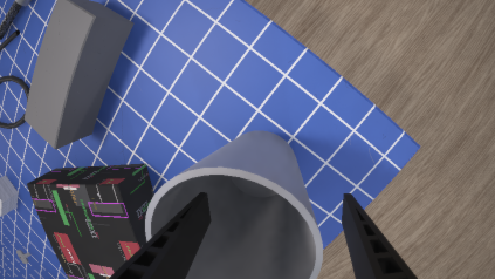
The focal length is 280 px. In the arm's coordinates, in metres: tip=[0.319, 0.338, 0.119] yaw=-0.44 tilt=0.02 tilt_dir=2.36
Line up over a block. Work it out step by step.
Block: pixel (74, 69)
Spot straight below the gripper: (283, 159)
Error right in the image ≈ -0.139 m
Error up in the image ≈ 0.075 m
Image right, in the arm's axes = (cos(yaw), sin(yaw)) = (cos(-0.44), sin(-0.44)) = (0.905, -0.426)
Image up, in the arm's axes = (-sin(yaw), cos(yaw)) = (0.426, 0.905)
Move = error right × image right + error up × image up = -0.139 × (0.905, -0.426) + 0.075 × (0.426, 0.905) = (-0.094, 0.127) m
Goal = tip + move = (0.319, 0.338) + (-0.094, 0.127) = (0.225, 0.465) m
Length of the move = √((-0.094)² + 0.127²) = 0.158 m
Lined up before the move (within 0.02 m)? 0.158 ≥ 0.02, so no
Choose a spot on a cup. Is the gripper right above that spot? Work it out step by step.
Cup: pixel (247, 225)
Spot straight below the gripper: (283, 159)
Error right in the image ≈ -0.023 m
Error up in the image ≈ -0.036 m
Image right, in the arm's axes = (cos(yaw), sin(yaw)) = (cos(-0.44), sin(-0.44)) = (0.905, -0.426)
Image up, in the arm's axes = (-sin(yaw), cos(yaw)) = (0.426, 0.905)
Move = error right × image right + error up × image up = -0.023 × (0.905, -0.426) + (-0.036) × (0.426, 0.905) = (-0.036, -0.023) m
Goal = tip + move = (0.319, 0.338) + (-0.036, -0.023) = (0.283, 0.315) m
Length of the move = √((-0.036)² + (-0.023)²) = 0.043 m
Lined up (within 0.02 m)? 0.043 ≥ 0.02, so no
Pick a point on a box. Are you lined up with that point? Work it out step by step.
Box: pixel (107, 235)
Spot straight below the gripper: (283, 159)
Error right in the image ≈ -0.142 m
Error up in the image ≈ -0.055 m
Image right, in the arm's axes = (cos(yaw), sin(yaw)) = (cos(-0.44), sin(-0.44)) = (0.905, -0.426)
Image up, in the arm's axes = (-sin(yaw), cos(yaw)) = (0.426, 0.905)
Move = error right × image right + error up × image up = -0.142 × (0.905, -0.426) + (-0.055) × (0.426, 0.905) = (-0.152, 0.011) m
Goal = tip + move = (0.319, 0.338) + (-0.152, 0.011) = (0.167, 0.349) m
Length of the move = √((-0.152)² + 0.011²) = 0.152 m
Lined up (within 0.02 m)? 0.152 ≥ 0.02, so no
